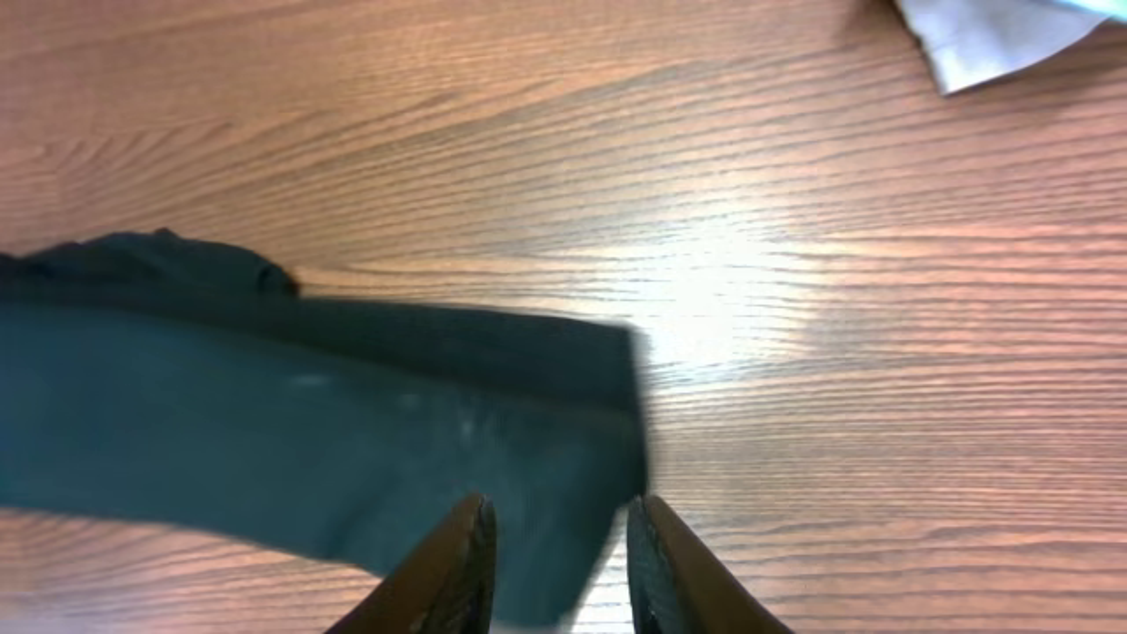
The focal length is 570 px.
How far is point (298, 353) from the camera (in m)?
0.376
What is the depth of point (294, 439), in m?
0.374
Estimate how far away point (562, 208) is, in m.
0.375
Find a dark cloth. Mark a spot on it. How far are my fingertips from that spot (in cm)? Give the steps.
Where the fingertips would meet: pixel (557, 524), depth ~ 9.5 cm
Dark cloth: pixel (233, 407), depth ~ 38.0 cm
Ahead = object depth - fingertip depth = 38.0 - 9.5 = 28.5 cm
Right of the fingertips ~ -21.7 cm
Down from the fingertips ~ 2.8 cm
Distance = sqrt(ahead**2 + right**2 + down**2) = sqrt(28.5**2 + (-21.7)**2 + 2.8**2) = 35.9 cm
